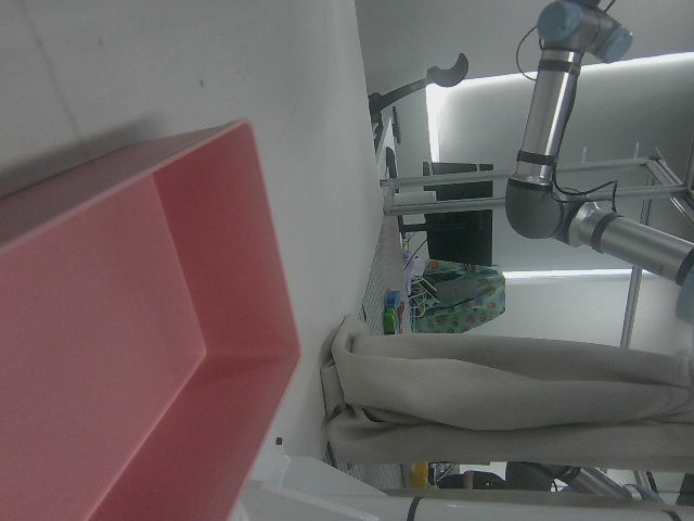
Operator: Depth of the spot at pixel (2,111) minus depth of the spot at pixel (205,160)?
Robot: -4.8 inches
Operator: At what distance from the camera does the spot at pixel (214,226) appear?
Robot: 17.7 inches
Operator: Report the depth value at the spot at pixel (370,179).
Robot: 58.0 inches
